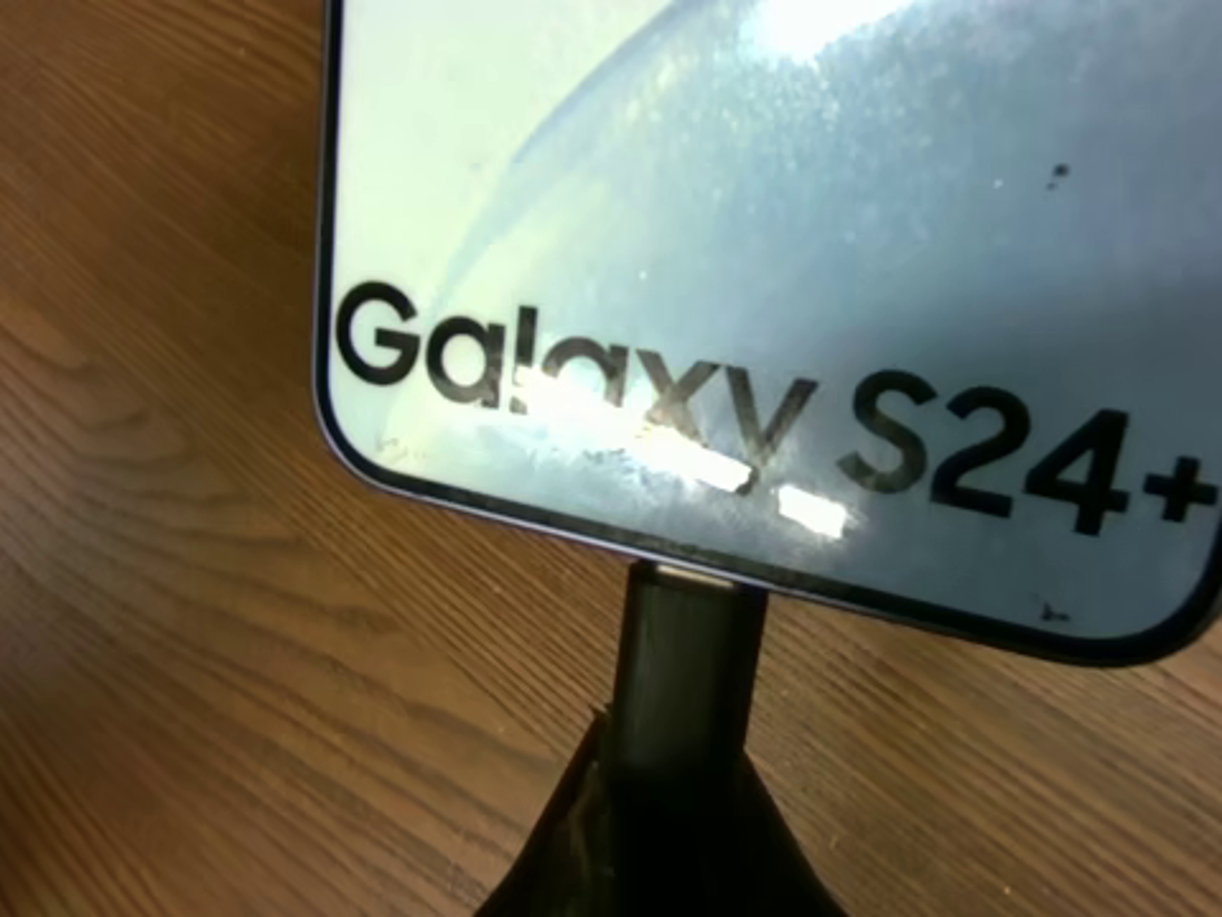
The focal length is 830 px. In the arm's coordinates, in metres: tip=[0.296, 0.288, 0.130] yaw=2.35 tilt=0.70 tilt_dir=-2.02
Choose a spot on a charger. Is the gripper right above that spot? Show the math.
Charger: pixel (693, 648)
Where the gripper would land: (821, 693)
Error right in the image ≈ 0.008 m, after correcting for the viewing angle (in raw pixels, the point is left of the landing spot)
Error up in the image ≈ 0.013 m
Image right, in the arm's axes = (cos(yaw), sin(yaw)) = (cos(2.35), sin(2.35)) = (-0.703, 0.711)
Image up, in the arm's axes = (-sin(yaw), cos(yaw)) = (-0.711, -0.703)
Move = error right × image right + error up × image up = 0.008 × (-0.703, 0.711) + 0.013 × (-0.711, -0.703) = (-0.015, -0.003) m
New position = tip + move = (0.296, 0.288) + (-0.015, -0.003) = (0.281, 0.285) m
Distance to move = √((-0.015)² + (-0.003)²) = 0.015 m
Lined up (within 0.02 m)? 0.015 < 0.02, so yes
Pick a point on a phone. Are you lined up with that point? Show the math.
Phone: pixel (846, 230)
Where the gripper would land: (821, 693)
Error right in the image ≈ 0.024 m
Error up in the image ≈ 0.041 m
Image right, in the arm's axes = (cos(yaw), sin(yaw)) = (cos(2.35), sin(2.35)) = (-0.703, 0.711)
Image up, in the arm's axes = (-sin(yaw), cos(yaw)) = (-0.711, -0.703)
Move = error right × image right + error up × image up = 0.024 × (-0.703, 0.711) + 0.041 × (-0.711, -0.703) = (-0.046, -0.012) m
New position = tip + move = (0.296, 0.288) + (-0.046, -0.012) = (0.250, 0.276) m
Distance to move = √((-0.046)² + (-0.012)²) = 0.048 m
Lined up (within 0.02 m)? 0.048 ≥ 0.02, so no
